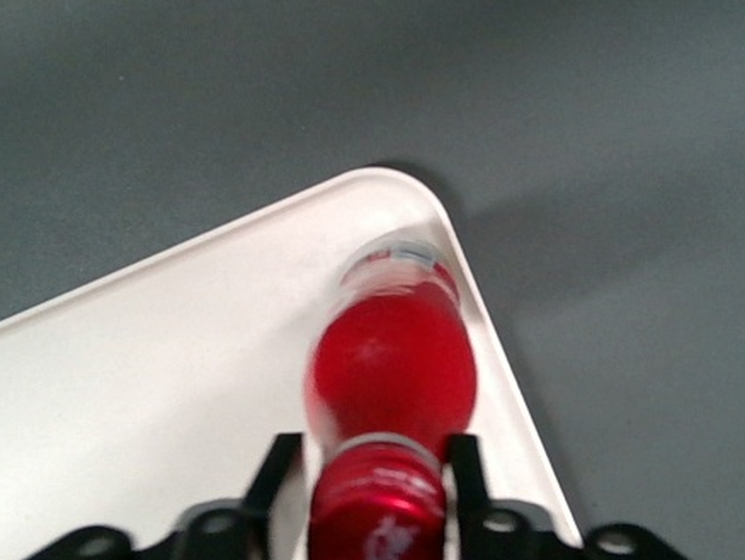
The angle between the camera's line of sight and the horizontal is 75 deg.
